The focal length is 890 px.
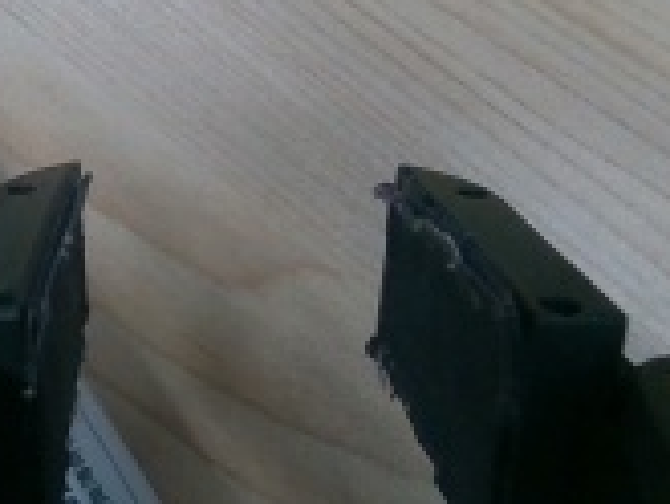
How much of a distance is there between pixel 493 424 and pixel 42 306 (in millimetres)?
39

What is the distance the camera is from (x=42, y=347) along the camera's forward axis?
0.073 meters

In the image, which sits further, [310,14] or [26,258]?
[310,14]

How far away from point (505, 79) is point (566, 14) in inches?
0.68

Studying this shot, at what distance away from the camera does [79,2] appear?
14.7 cm

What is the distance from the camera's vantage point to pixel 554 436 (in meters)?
0.078

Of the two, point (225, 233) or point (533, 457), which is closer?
point (533, 457)

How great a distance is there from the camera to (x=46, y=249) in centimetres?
8.0

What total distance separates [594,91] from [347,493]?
0.265 ft

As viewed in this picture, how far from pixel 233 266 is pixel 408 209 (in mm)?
53

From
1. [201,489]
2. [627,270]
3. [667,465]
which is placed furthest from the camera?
[627,270]

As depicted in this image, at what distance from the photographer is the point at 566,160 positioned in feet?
0.525

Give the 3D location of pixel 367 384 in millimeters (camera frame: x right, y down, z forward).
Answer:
(4, 21, 146)

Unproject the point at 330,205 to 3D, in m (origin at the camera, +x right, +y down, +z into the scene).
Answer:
(-0.001, -0.008, 0.150)

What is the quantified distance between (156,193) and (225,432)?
0.040 m

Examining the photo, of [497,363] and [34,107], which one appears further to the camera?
[34,107]

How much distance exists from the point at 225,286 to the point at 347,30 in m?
0.050

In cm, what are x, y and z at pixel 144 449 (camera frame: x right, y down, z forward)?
(-3.0, 3.1, 13.6)

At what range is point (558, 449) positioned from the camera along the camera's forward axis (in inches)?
3.09

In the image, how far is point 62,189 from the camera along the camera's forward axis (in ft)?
0.298

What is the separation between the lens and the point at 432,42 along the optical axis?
0.159 metres

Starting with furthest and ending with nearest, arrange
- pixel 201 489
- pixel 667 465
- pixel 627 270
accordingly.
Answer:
1. pixel 627 270
2. pixel 201 489
3. pixel 667 465

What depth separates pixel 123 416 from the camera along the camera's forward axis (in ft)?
0.448
